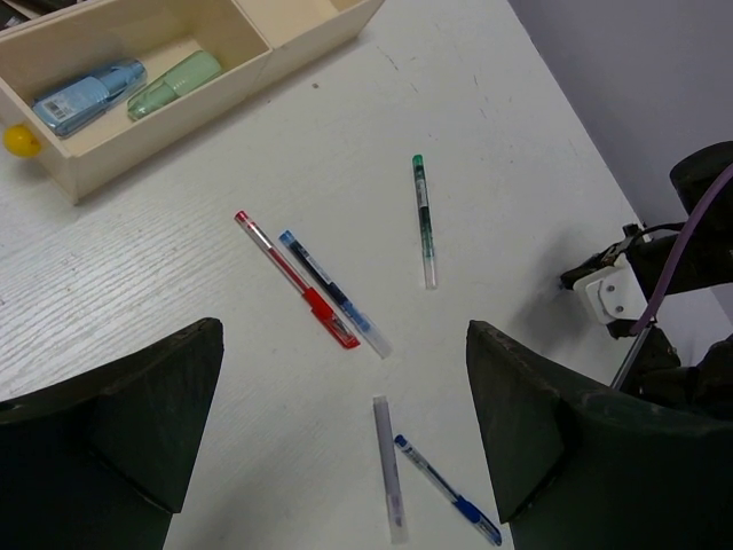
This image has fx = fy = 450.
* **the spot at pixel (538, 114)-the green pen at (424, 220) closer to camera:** The green pen at (424, 220)
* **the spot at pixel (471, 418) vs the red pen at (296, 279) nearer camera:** The red pen at (296, 279)
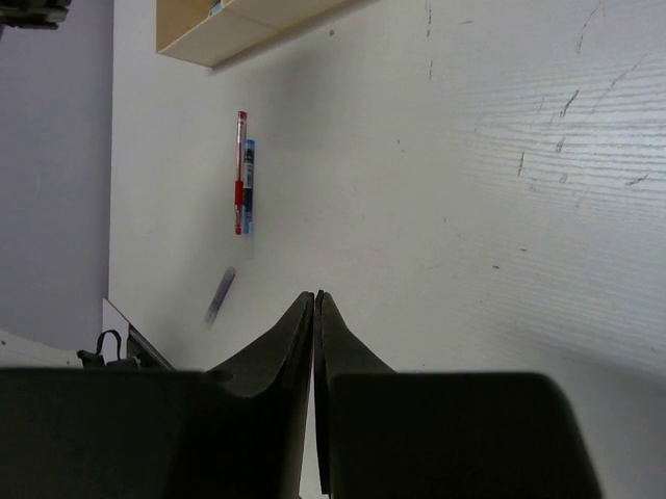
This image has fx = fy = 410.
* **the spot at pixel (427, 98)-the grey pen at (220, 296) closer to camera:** The spot at pixel (427, 98)
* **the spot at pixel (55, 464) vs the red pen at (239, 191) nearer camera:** The spot at pixel (55, 464)
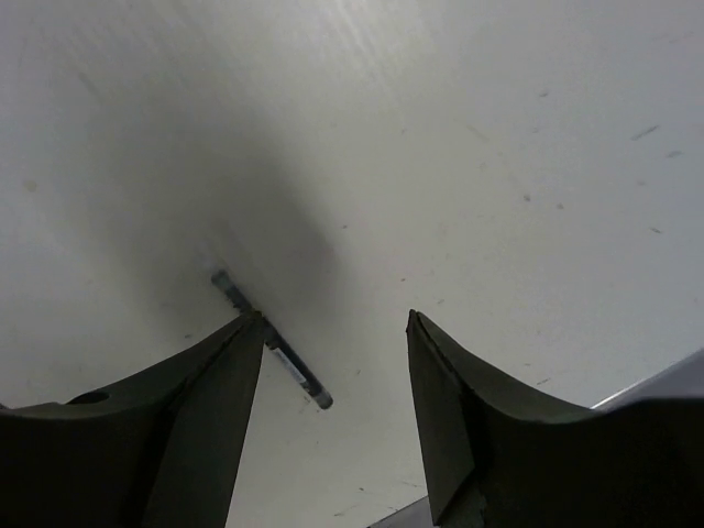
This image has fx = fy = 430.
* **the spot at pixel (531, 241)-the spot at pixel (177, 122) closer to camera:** The spot at pixel (177, 122)
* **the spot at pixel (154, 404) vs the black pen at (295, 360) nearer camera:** The spot at pixel (154, 404)
